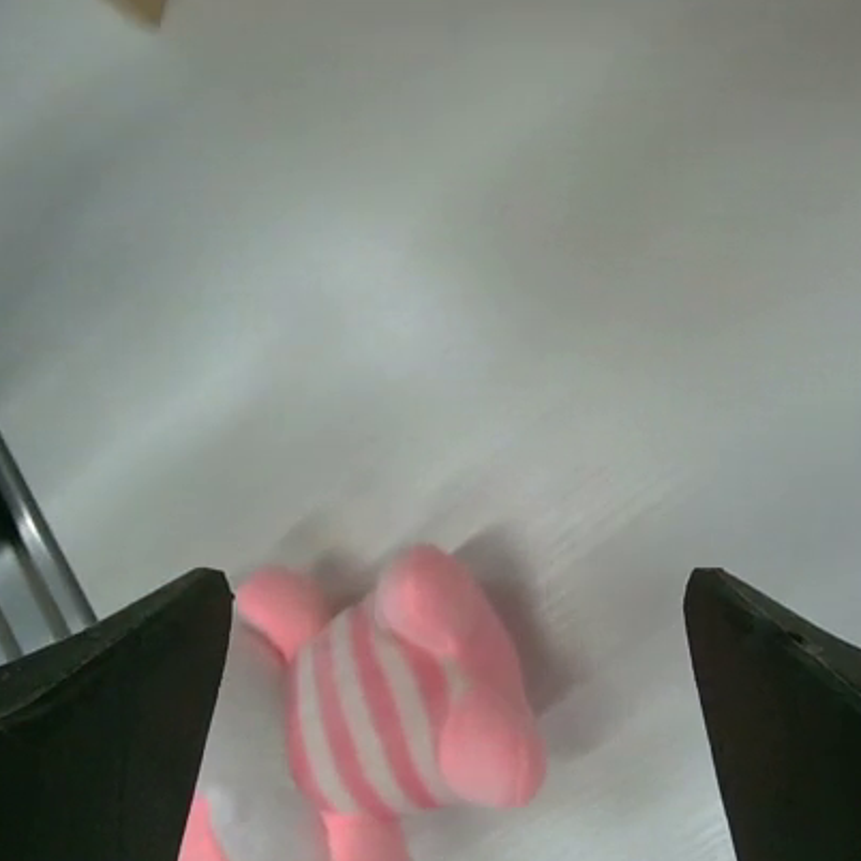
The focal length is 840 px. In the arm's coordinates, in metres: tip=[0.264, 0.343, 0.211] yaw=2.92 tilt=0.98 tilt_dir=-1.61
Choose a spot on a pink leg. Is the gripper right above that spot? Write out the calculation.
Pink leg: pixel (371, 859)
Where the gripper would land: (589, 559)
Gap right in the picture ≈ -0.072 m
Gap up in the picture ≈ -0.107 m
Picture right, in the arm's axes = (cos(yaw), sin(yaw)) = (cos(2.92), sin(2.92)) = (-0.976, 0.220)
Picture up, in the arm's axes = (-sin(yaw), cos(yaw)) = (-0.220, -0.976)
Move = gap right · picture right + gap up · picture up = -0.072 · (-0.976, 0.220) + (-0.107) · (-0.220, -0.976) = (0.094, 0.089) m
New position = tip + move = (0.264, 0.343) + (0.094, 0.089) = (0.358, 0.432) m
Length of the move = √(0.094² + 0.089²) = 0.129 m
Lined up (within 0.02 m)? 0.129 ≥ 0.02, so no
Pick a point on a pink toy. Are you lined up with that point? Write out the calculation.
Pink toy: pixel (380, 712)
Where the gripper would land: (589, 559)
Gap right in the picture ≈ -0.065 m
Gap up in the picture ≈ -0.053 m
Picture right, in the arm's axes = (cos(yaw), sin(yaw)) = (cos(2.92), sin(2.92)) = (-0.976, 0.220)
Picture up, in the arm's axes = (-sin(yaw), cos(yaw)) = (-0.220, -0.976)
Move = gap right · picture right + gap up · picture up = -0.065 · (-0.976, 0.220) + (-0.053) · (-0.220, -0.976) = (0.075, 0.037) m
New position = tip + move = (0.264, 0.343) + (0.075, 0.037) = (0.339, 0.380) m
Length of the move = √(0.075² + 0.037²) = 0.084 m
Lined up (within 0.02 m)? 0.084 ≥ 0.02, so no
